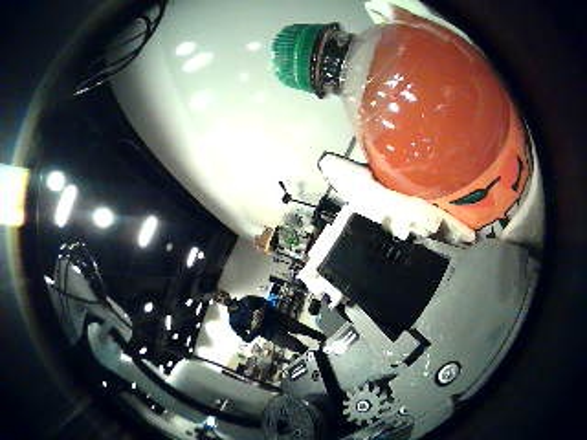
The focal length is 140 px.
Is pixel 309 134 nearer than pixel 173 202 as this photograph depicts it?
Yes

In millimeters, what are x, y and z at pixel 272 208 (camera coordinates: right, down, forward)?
(-308, -128, 2053)

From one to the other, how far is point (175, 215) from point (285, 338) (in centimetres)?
351.1

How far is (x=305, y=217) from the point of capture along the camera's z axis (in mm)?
1883

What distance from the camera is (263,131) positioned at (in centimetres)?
88.7

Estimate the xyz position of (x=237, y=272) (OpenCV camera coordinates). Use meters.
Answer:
(-2.227, 2.195, 5.241)

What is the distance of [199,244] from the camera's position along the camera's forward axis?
12.614ft

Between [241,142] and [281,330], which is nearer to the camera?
[241,142]

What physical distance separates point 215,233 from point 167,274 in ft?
6.903

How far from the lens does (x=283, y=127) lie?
2.662ft

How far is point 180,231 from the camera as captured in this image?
3.106m

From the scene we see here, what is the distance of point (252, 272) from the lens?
5.253m

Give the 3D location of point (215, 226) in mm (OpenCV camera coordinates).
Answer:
(-2665, 324, 4509)

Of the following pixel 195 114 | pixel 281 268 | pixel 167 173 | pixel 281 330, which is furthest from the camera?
pixel 281 268

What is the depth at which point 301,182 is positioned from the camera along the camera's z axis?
126.4 centimetres

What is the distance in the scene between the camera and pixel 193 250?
3407 millimetres

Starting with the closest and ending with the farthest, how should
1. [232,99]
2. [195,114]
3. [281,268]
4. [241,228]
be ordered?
[232,99] < [195,114] < [241,228] < [281,268]

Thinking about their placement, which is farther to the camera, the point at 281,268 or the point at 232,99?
the point at 281,268

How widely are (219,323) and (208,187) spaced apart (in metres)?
4.698

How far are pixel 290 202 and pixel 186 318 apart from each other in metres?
4.911

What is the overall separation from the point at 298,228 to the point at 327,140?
3.768 ft

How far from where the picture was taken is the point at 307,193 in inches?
54.77

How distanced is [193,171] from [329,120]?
218.2cm
